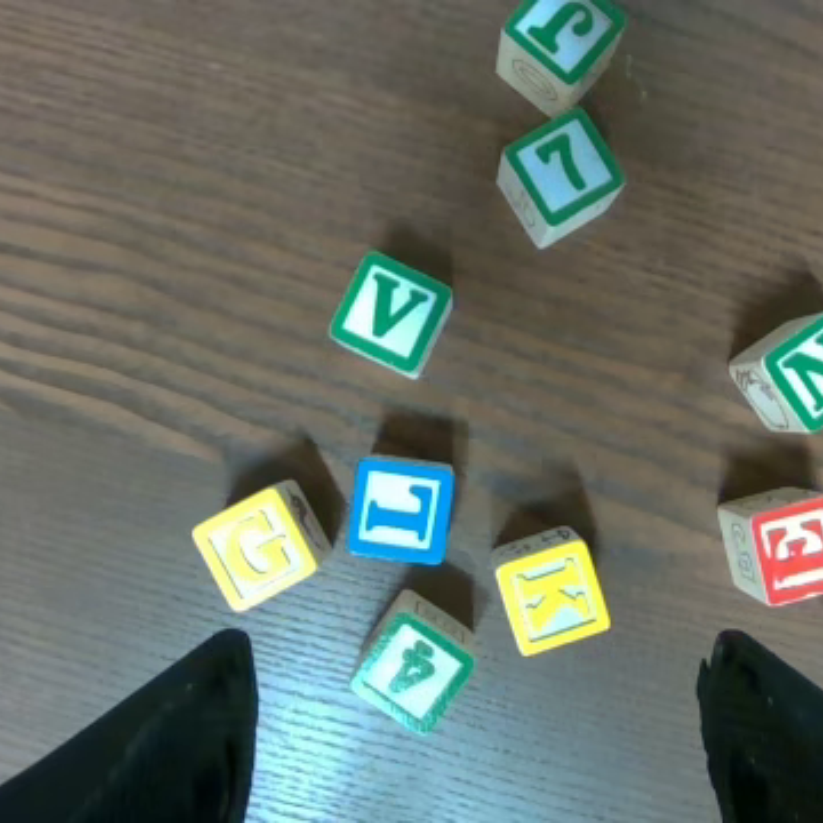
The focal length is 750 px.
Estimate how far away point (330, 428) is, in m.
0.262
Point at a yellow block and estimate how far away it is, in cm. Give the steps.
Position in the image: (547, 581)
Edge pixels: (537, 551), (567, 642)
Size in the image = √((567 − 537)² + (642 − 551)²) = 96 px
True size ≈ 3.0 cm
Distance = focal length × true size ÷ size in the image = 750 × 3.0 ÷ 96 = 23.4 cm
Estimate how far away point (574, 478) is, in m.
0.264
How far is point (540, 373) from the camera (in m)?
0.264
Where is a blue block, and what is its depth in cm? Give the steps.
Position in the image: (401, 517)
Edge pixels: (394, 561), (408, 459)
Size in the image = √((408 − 394)² + (561 − 459)²) = 103 px
True size ≈ 3.2 cm
Distance = focal length × true size ÷ size in the image = 750 × 3.2 ÷ 103 = 23.3 cm
